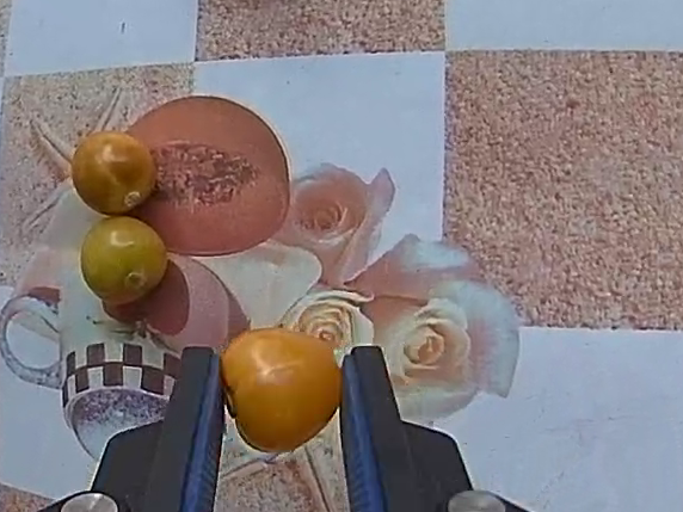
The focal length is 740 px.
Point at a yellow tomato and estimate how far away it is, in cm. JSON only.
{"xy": [280, 388], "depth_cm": 11.6}
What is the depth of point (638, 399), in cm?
14.9
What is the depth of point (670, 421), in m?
0.145
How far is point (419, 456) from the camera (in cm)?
8.9
